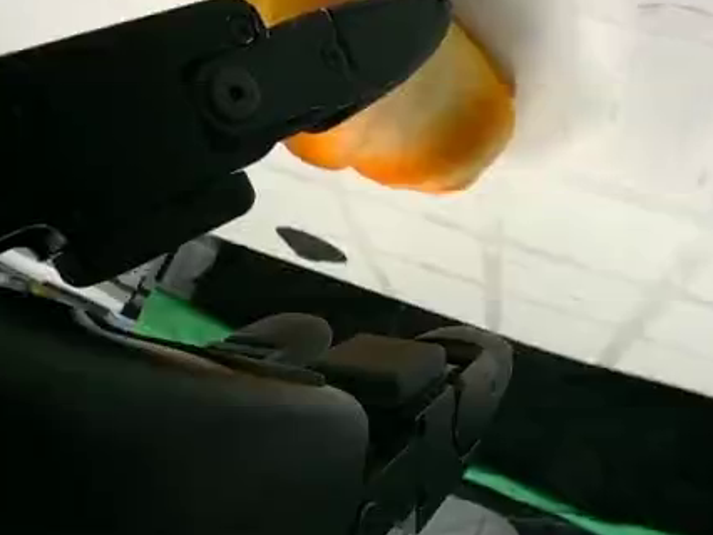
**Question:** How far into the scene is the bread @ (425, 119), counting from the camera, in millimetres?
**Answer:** approx. 184 mm

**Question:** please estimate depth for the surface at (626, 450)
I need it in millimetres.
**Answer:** approx. 783 mm

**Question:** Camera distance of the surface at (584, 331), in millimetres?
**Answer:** approx. 435 mm

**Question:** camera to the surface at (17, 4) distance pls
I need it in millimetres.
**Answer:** approx. 293 mm

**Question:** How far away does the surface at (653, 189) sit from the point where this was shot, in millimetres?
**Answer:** approx. 228 mm

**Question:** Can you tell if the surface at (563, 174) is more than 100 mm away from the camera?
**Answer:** yes

